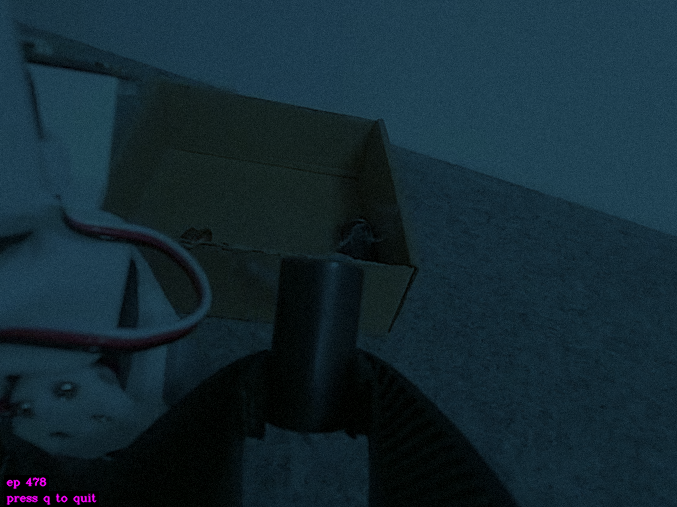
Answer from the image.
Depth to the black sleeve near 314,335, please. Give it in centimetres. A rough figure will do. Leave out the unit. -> 12
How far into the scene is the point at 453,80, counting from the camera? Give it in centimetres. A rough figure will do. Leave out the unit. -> 42
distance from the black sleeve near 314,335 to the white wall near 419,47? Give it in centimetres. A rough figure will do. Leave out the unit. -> 35
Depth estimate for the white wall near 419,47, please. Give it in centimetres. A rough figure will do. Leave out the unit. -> 42
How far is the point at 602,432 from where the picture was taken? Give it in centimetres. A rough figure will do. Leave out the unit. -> 27
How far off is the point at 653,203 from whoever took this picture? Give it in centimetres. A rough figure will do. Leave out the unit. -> 44
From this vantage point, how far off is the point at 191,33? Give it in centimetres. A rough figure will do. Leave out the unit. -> 45
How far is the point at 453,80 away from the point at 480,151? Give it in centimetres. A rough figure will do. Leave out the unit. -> 6
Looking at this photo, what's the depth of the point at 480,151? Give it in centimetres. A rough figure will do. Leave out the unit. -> 45
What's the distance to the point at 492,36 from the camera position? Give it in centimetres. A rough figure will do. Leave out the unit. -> 40
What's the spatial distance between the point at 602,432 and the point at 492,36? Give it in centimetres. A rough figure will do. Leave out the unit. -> 28
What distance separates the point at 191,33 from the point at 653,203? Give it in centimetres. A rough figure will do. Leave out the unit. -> 40
